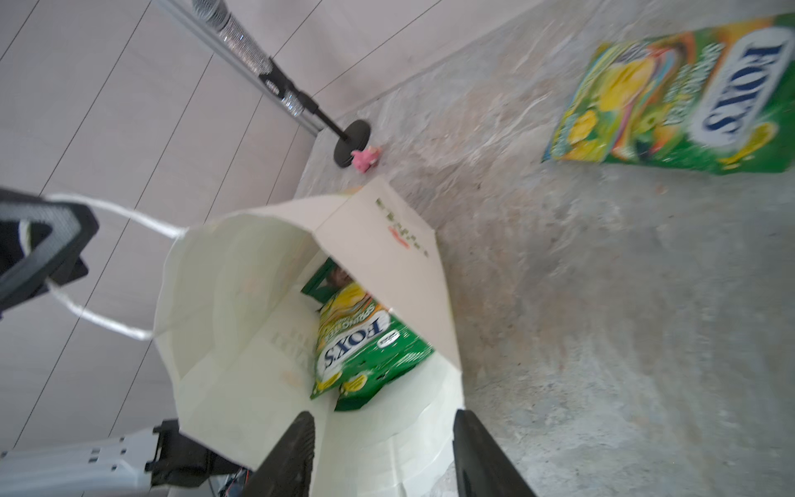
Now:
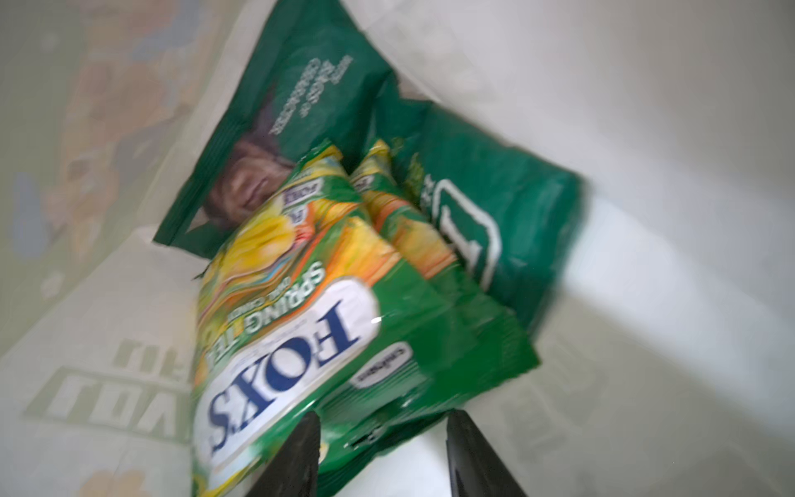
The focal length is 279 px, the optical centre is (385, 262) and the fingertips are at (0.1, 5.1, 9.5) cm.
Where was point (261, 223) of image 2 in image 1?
[351, 288]
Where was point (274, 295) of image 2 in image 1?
[354, 316]
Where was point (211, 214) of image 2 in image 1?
[329, 281]
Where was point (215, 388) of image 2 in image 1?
[328, 347]
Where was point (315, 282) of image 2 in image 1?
[370, 311]
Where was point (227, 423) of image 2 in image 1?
[332, 358]
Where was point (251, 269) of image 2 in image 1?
[345, 306]
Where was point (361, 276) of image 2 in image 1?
[386, 309]
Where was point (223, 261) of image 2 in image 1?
[333, 302]
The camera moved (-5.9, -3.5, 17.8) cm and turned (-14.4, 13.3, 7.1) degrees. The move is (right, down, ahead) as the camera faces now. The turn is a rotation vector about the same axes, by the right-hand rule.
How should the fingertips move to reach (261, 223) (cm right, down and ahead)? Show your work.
Same point in image 1: (351, 288)
Lens distortion: small, but non-square pixels can throw off triangulation
Depth ~ 17.2 cm
Right of the camera ~ -7.6 cm
Down from the camera ~ -2.2 cm
From the fingertips = (right, down, depth) - fingertips = (-7.6, -2.2, 17.2) - (0.1, 5.1, 9.5) = (-7.7, -7.3, 7.7) cm
Between the fingers? no
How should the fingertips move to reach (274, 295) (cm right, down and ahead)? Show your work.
Same point in image 1: (354, 316)
Lens distortion: small, but non-square pixels can throw off triangulation
Depth ~ 14.2 cm
Right of the camera = (x - centre x) * depth / focal length = (274 - 385) * 14.2 / 279 = -5.6 cm
Down from the camera = (y - centre y) * depth / focal length = (295 - 262) * 14.2 / 279 = 1.7 cm
From the fingertips = (right, down, depth) - fingertips = (-5.6, 1.7, 14.2) - (0.1, 5.1, 9.5) = (-5.7, -3.4, 4.7) cm
Between the fingers? no
